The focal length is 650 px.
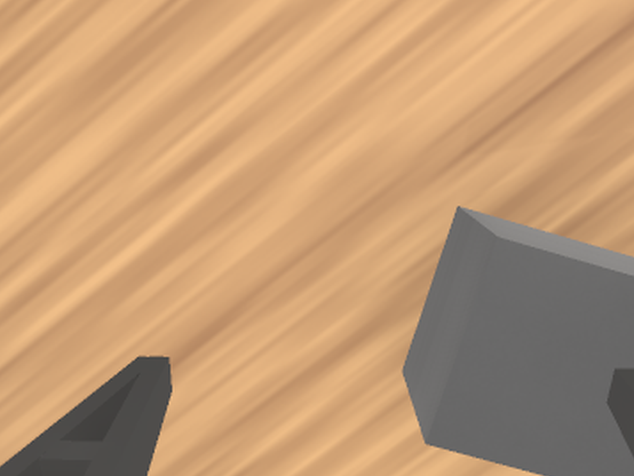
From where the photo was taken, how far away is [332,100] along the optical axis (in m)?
0.146

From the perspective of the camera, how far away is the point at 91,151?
14.8 centimetres

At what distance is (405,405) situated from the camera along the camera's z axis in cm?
16.1

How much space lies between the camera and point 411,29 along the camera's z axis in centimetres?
14.2

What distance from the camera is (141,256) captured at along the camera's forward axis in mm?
153

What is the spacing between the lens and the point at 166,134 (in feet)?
0.483

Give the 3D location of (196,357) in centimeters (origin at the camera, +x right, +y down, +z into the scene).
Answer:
(-2.9, 2.9, 15.9)

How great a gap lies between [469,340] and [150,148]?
3.20 inches

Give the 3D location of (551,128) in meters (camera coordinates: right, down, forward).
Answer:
(0.053, -0.025, 0.147)

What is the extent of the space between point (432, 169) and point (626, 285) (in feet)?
0.159

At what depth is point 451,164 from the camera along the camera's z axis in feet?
0.488

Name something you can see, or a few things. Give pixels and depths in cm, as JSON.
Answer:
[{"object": "block", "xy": [572, 320], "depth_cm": 12.1}]

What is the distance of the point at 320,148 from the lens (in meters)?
0.148
